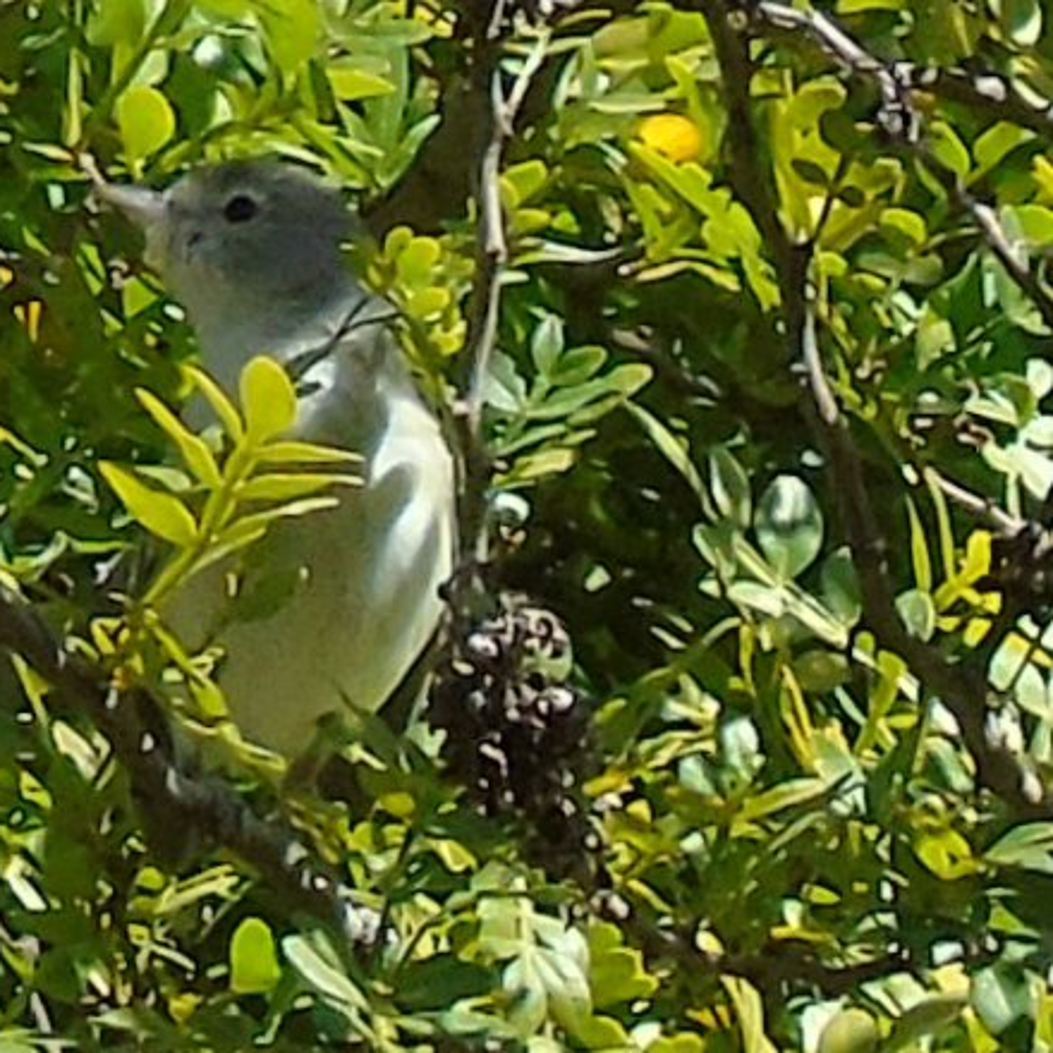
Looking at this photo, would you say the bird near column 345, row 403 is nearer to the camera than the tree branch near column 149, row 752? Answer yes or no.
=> no
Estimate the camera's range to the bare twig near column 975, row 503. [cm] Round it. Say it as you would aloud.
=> sixty-one centimetres
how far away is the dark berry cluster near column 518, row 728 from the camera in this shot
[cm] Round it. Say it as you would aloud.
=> fifty-seven centimetres
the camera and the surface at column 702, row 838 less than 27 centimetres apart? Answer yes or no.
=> no
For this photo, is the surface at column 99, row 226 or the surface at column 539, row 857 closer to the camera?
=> the surface at column 539, row 857
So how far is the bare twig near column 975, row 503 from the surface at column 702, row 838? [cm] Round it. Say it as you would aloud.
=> five centimetres
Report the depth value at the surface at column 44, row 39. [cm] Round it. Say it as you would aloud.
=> sixty-five centimetres
